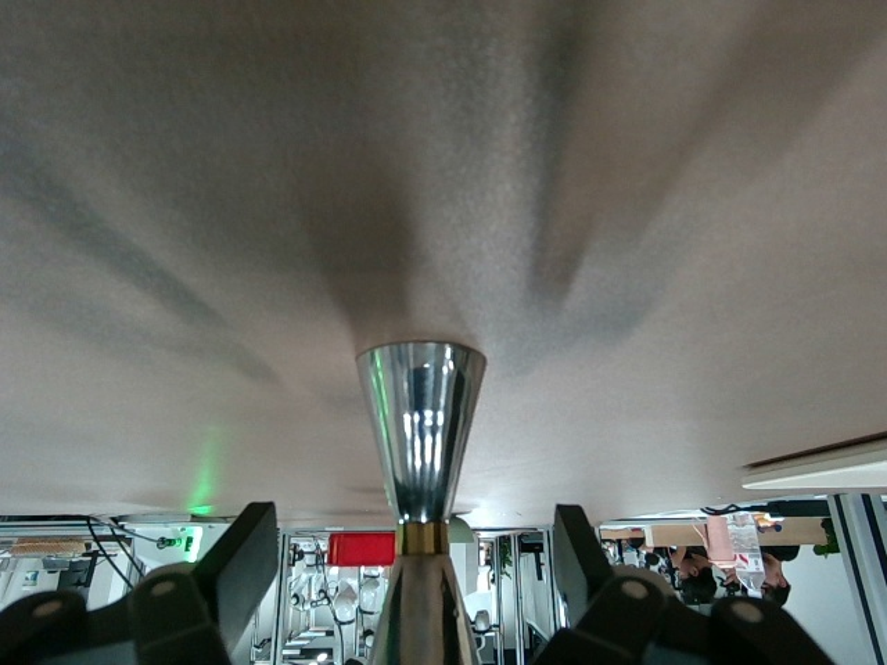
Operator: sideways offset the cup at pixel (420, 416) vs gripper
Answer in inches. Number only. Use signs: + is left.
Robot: -0.1
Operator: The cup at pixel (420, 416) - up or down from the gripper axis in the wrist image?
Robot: up
